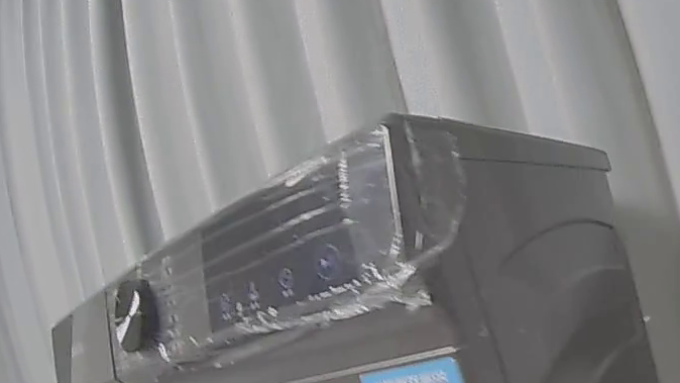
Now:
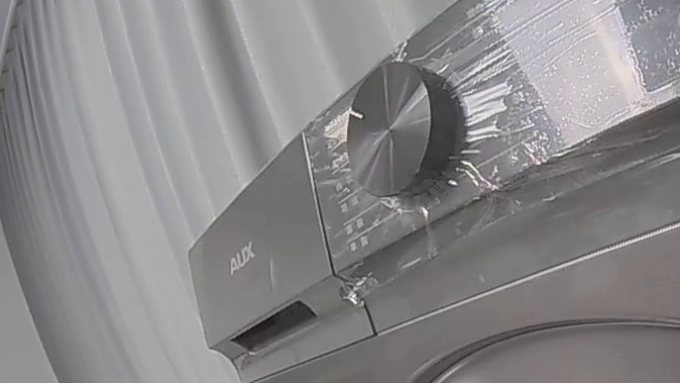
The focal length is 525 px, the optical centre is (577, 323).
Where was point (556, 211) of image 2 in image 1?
[196, 376]
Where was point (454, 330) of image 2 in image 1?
out of view
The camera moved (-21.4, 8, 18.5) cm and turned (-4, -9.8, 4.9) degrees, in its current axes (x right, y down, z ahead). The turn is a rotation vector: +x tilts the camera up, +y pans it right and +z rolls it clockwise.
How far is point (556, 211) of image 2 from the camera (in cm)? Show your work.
Same point in image 1: (196, 376)
Lens distortion: too large to triangulate
Depth ~ 20.5 cm
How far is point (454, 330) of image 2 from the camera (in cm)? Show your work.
Same point in image 1: out of view, so can't triangulate
Depth ~ 25.5 cm
